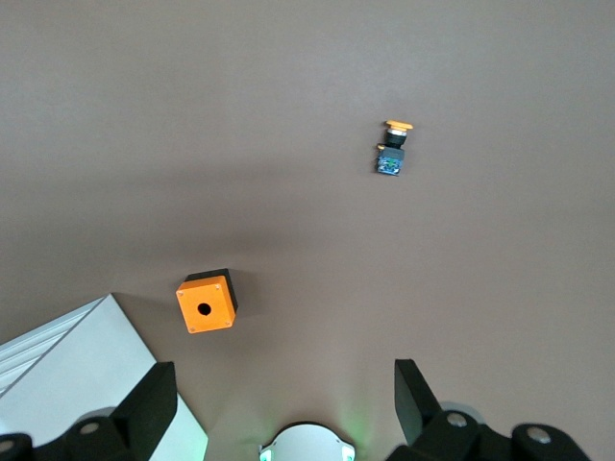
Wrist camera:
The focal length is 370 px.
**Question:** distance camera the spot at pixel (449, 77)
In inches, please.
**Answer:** 21.4 inches

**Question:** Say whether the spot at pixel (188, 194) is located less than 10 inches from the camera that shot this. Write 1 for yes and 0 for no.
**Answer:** 0

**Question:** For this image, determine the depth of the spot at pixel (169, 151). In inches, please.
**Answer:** 22.6 inches

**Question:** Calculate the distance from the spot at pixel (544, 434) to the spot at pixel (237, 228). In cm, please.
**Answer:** 55.0 centimeters

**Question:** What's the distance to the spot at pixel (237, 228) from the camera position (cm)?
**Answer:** 61.1 centimeters

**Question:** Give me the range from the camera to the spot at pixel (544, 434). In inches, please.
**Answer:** 3.7 inches

